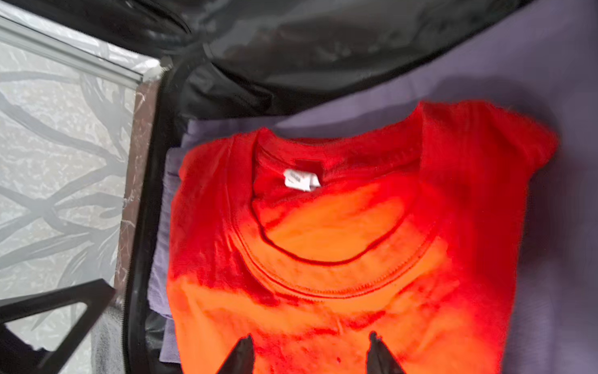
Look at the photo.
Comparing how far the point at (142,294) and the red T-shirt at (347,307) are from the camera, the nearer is the red T-shirt at (347,307).
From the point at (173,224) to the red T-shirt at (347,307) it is 6.4 inches.
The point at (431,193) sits 5.3 inches from the camera.
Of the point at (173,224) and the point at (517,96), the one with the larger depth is the point at (173,224).
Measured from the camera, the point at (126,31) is 10.3 inches away.
